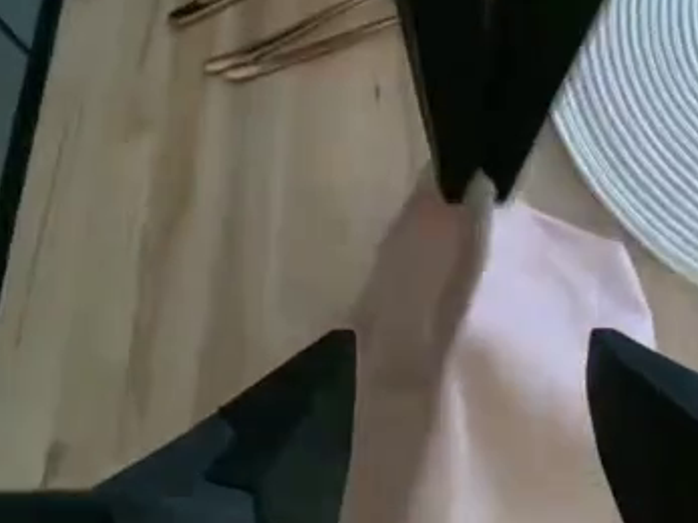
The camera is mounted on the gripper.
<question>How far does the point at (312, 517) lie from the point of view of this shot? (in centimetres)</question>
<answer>The depth is 7.8 cm.</answer>
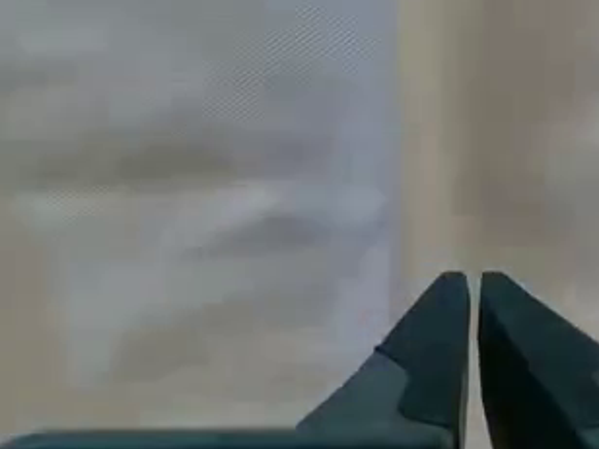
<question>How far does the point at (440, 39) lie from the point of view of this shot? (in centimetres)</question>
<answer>The depth is 10.5 cm.</answer>
